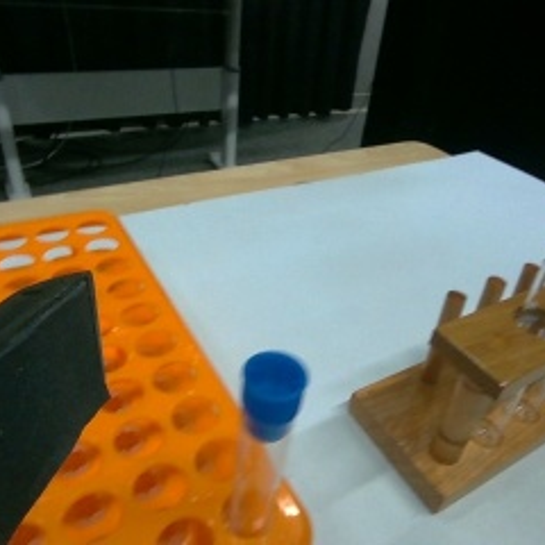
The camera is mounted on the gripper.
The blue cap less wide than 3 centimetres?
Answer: yep
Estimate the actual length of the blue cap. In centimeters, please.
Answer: approximately 2.2 centimetres
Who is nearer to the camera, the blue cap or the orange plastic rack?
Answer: the blue cap
